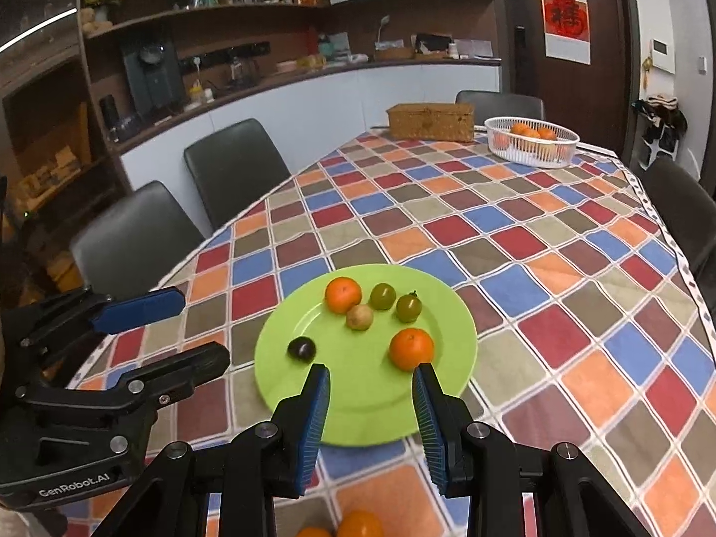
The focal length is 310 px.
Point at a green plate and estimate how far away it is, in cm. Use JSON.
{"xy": [370, 410], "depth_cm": 24.9}
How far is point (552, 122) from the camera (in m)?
1.696
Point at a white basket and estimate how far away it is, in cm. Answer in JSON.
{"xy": [529, 151], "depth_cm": 60.5}
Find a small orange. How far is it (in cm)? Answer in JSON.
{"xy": [412, 347], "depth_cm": 26.3}
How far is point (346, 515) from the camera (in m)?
0.176
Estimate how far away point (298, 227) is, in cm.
52.2
